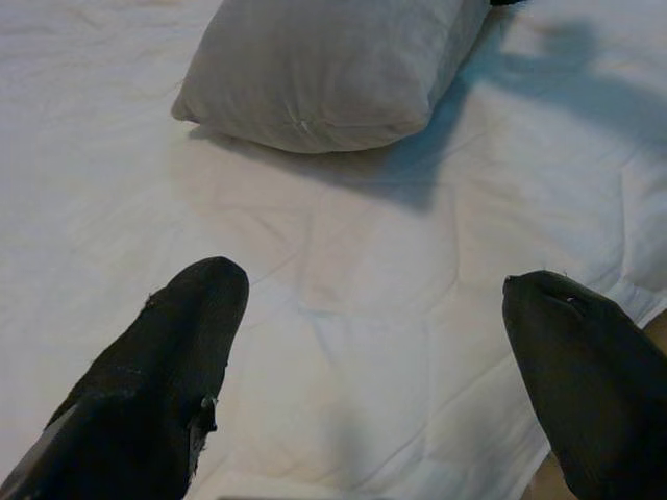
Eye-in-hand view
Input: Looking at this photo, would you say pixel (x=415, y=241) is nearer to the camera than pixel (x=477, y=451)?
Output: no
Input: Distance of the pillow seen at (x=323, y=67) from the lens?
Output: 0.273 m
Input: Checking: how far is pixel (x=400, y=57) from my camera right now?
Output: 0.258 m
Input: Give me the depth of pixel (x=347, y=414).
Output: 0.260 m
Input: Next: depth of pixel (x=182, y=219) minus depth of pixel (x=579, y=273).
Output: 0.076 m
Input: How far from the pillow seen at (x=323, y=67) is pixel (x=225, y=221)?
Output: 0.153 m
